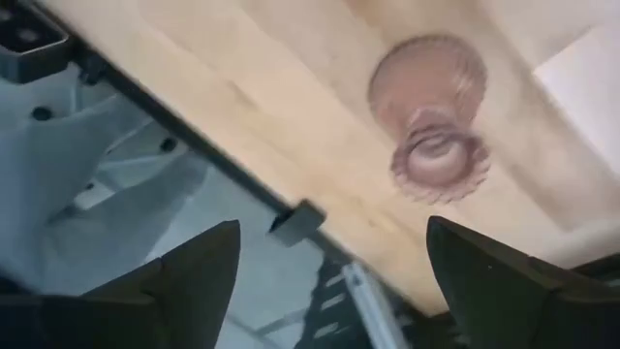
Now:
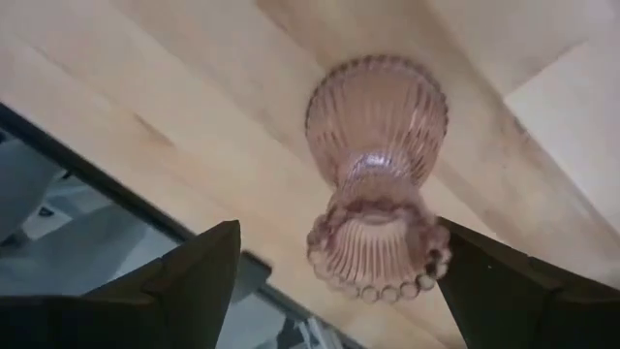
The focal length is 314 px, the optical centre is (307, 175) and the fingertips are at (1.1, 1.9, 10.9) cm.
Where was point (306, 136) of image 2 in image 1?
[370, 100]
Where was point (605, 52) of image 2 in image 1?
out of view
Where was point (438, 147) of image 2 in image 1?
[476, 110]
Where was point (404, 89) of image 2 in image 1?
[454, 60]
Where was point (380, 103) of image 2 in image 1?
[434, 70]
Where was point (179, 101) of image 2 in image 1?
[268, 71]
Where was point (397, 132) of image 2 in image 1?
[447, 93]
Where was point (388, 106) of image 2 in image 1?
[441, 73]
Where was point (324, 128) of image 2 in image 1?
[389, 91]
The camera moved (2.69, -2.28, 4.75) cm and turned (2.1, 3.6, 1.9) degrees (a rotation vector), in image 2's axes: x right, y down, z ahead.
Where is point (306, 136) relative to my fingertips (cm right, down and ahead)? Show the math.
In image 1: (370, 100)
Lens distortion: small
With the camera's turn undone = (370, 100) rotated by (-2.1, -3.6, -1.9) degrees = (347, 111)
Shift in x = 347 - 306 = 41 px
Pixels from centre = 347 - 307 = 40 px
Depth = (focal length * move right - pixels from centre * move ahead) / shift = (314 * 2.69 - 40 * 4.75) / 41 = (844.66 - 190) / 41 = 654.66 / 41 = 16.0 cm
Right of the camera = (x - centre x) * depth / focal length = (306 - 307) * 16.0 / 314 = -0.1 cm
Down from the camera = (y - centre y) * depth / focal length = (136 - 175) * 16.0 / 314 = -2.0 cm
From the fingertips = (right, down, depth) - fingertips = (-0.1, -2.0, 16.0) - (1.1, 1.9, 10.9) = (-1.2, -3.9, 5.1) cm
Would closing now pinch that exact spot? no
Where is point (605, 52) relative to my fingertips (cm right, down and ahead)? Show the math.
In image 1: out of view, so can't triangulate
Depth ~ 12.6 cm
Right of the camera ~ 12.1 cm
Down from the camera ~ -5.0 cm
From the fingertips = (right, down, depth) - fingertips = (12.1, -5.0, 12.6) - (1.1, 1.9, 10.9) = (11.0, -6.9, 1.7) cm
Would closing now pinch that exact spot? no
